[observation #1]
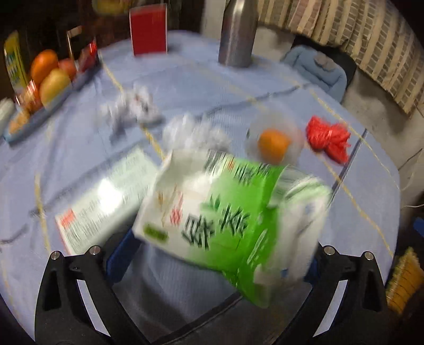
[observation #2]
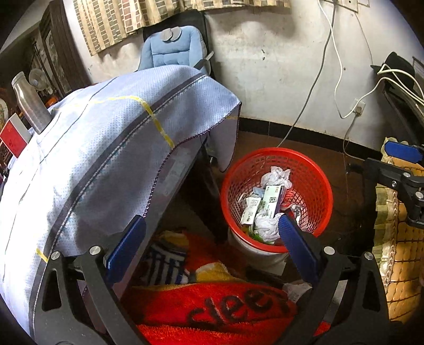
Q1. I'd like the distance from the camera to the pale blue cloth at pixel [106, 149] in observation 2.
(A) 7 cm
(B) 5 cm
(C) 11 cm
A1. C

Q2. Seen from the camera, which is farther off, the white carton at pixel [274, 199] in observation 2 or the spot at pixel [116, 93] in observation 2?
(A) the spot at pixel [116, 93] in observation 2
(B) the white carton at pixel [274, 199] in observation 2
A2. B

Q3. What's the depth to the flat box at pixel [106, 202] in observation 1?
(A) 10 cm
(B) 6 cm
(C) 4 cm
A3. A

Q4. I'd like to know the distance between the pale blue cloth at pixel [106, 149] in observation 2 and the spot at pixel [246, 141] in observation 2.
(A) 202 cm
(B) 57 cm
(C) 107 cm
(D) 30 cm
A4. C

